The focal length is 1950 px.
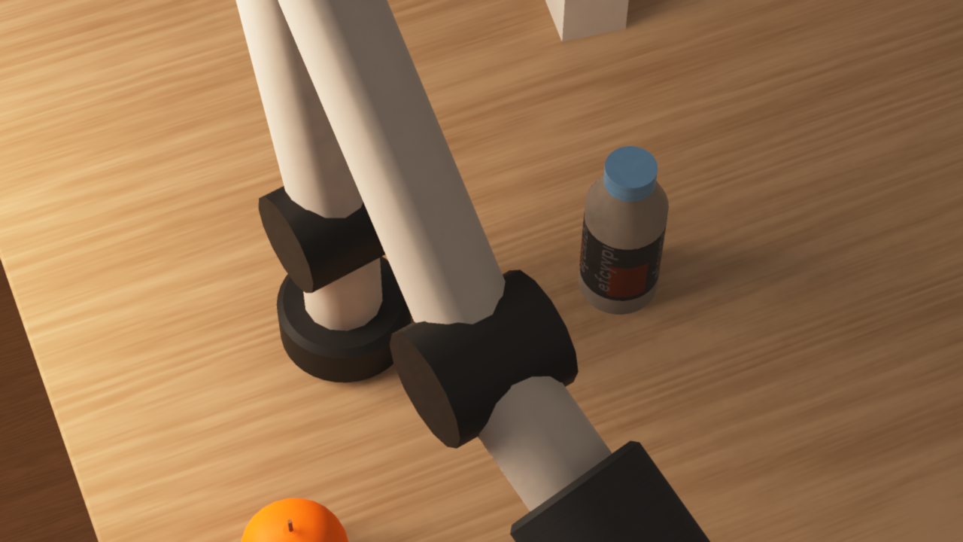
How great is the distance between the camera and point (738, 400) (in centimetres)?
114.9

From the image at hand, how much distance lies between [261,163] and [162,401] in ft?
0.601

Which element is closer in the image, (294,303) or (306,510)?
(306,510)

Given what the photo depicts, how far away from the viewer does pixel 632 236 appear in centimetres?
111.7

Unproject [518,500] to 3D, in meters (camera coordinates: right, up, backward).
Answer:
(0.021, -0.131, -1.110)

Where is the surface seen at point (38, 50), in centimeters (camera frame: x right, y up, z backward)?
(-29.6, 14.7, -129.9)

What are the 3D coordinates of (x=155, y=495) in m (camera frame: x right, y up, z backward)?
(-0.186, -0.128, -1.110)

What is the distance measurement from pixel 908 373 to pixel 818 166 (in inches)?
6.28

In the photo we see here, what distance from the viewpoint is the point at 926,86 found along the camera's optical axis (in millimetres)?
1288

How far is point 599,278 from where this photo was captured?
1.159 meters

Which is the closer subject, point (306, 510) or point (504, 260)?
point (306, 510)

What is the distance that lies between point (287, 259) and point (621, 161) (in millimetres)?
197

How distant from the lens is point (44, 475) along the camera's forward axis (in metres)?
1.969

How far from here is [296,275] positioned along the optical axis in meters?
1.081

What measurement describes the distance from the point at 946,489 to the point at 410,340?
1.299ft

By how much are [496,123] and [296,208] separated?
252 mm

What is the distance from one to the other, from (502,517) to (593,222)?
0.177m

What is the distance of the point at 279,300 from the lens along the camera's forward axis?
3.763 ft

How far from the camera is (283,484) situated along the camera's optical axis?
1.114 meters

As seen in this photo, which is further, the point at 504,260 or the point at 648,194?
the point at 504,260

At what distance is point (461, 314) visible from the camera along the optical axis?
87.7cm
